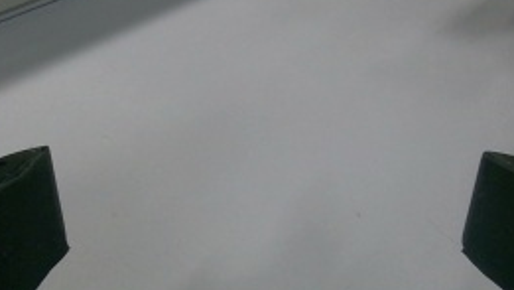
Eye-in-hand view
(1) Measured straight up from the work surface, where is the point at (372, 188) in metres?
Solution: 0.000
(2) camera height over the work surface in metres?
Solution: 0.140
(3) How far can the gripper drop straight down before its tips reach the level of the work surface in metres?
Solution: 0.050
